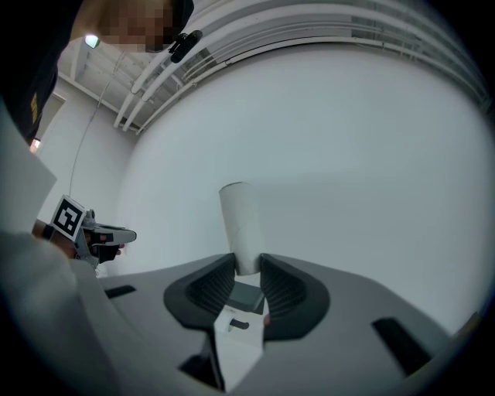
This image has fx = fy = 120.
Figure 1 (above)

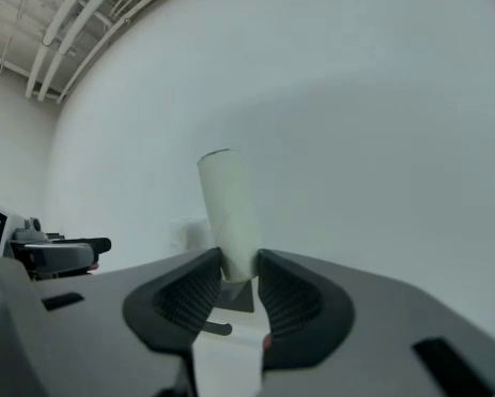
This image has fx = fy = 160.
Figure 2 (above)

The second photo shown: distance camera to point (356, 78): 8.7 inches
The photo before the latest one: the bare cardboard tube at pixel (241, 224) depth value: 4.3 inches
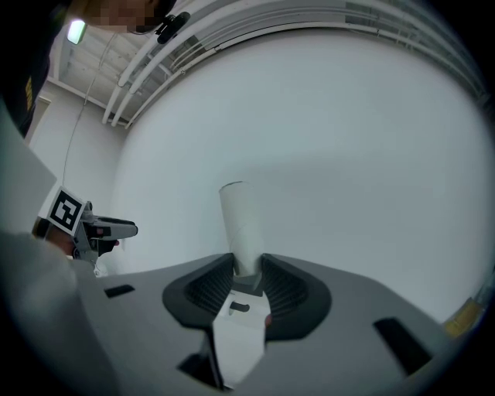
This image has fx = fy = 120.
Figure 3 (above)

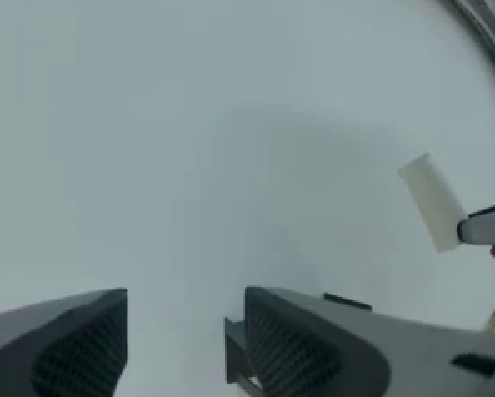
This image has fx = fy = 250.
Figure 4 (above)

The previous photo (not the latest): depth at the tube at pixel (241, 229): 4.3 inches
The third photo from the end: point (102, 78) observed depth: 22.3 inches
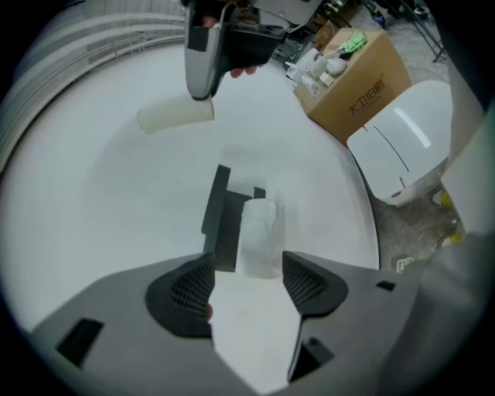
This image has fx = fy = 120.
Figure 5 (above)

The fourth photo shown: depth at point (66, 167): 8.8 inches
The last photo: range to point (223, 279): 7.4 inches
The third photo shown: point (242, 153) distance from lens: 12.5 inches
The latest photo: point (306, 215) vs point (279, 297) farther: Point (306, 215)
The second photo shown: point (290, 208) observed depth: 10.5 inches
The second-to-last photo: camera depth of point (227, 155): 12.7 inches
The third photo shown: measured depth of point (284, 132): 11.0 inches
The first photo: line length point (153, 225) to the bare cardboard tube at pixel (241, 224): 26.1 inches
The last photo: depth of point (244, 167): 11.7 inches
